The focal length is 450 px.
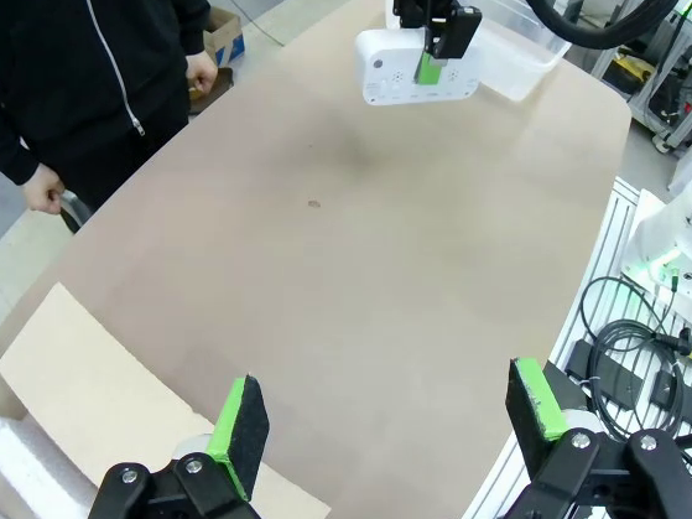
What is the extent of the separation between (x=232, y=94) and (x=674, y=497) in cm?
71.3

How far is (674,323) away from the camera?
27.07 inches

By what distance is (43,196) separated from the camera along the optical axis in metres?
0.667

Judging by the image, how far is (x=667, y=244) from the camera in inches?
26.38

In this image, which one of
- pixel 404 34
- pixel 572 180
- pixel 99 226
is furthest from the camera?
pixel 572 180

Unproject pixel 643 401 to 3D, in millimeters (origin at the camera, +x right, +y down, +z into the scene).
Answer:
(506, 248, 622)

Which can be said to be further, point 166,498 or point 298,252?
point 298,252

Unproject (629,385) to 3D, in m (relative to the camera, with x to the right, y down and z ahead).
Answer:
(0.470, 0.214, 0.623)

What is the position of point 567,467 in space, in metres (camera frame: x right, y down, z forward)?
(0.046, 0.044, 0.079)

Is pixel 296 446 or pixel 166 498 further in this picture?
pixel 296 446

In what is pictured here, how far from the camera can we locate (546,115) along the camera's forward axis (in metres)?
0.689

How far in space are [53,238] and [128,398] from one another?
1469 millimetres

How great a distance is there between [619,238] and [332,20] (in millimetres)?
701

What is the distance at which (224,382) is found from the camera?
0.475 metres

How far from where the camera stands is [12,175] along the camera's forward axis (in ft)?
1.995

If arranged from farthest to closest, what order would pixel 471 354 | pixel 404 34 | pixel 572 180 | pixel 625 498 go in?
pixel 572 180 > pixel 471 354 > pixel 404 34 > pixel 625 498

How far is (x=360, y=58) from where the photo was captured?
1.376 ft

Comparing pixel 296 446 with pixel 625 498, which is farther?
pixel 296 446

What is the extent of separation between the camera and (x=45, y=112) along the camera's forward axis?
0.544m

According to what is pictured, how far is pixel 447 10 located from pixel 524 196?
334 mm

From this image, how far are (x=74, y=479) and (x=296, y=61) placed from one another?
0.687 metres

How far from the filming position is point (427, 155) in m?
0.629

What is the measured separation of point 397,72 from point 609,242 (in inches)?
23.42
